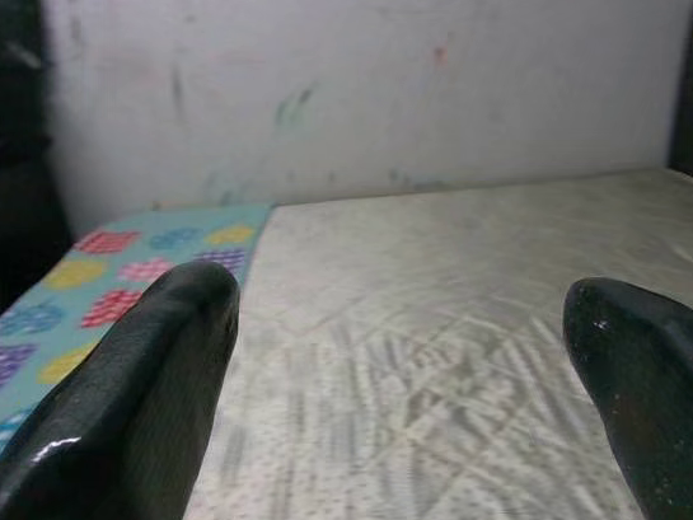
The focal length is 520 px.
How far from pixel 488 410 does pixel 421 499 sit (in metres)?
0.163

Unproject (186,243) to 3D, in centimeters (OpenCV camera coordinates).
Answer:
(-37.7, -3.9, 124.6)

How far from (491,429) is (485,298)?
1.050 ft

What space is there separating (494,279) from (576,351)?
897mm

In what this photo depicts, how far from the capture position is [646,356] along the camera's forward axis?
73 millimetres

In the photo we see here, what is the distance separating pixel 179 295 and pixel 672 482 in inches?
3.03

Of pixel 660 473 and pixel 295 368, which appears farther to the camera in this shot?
pixel 295 368

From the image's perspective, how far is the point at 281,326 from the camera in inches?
34.71

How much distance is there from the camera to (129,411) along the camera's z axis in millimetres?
63

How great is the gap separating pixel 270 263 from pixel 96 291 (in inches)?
13.64

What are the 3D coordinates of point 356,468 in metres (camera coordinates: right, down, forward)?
(0.013, 0.238, 0.587)

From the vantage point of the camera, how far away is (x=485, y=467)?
569mm

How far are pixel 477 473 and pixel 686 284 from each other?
0.594 m

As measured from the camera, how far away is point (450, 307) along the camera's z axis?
885 mm

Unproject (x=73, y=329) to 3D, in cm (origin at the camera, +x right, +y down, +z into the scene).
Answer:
(-48.0, 12.4, 93.4)

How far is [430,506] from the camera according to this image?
53.0 cm

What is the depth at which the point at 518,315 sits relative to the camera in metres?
0.840

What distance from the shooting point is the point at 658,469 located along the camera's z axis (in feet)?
0.236

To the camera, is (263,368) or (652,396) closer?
(652,396)

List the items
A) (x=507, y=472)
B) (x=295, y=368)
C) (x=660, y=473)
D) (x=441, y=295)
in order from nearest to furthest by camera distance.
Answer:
(x=660, y=473) < (x=507, y=472) < (x=295, y=368) < (x=441, y=295)

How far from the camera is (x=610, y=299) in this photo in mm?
84

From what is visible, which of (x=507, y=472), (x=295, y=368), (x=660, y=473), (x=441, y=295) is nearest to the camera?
(x=660, y=473)

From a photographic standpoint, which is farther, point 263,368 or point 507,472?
point 263,368
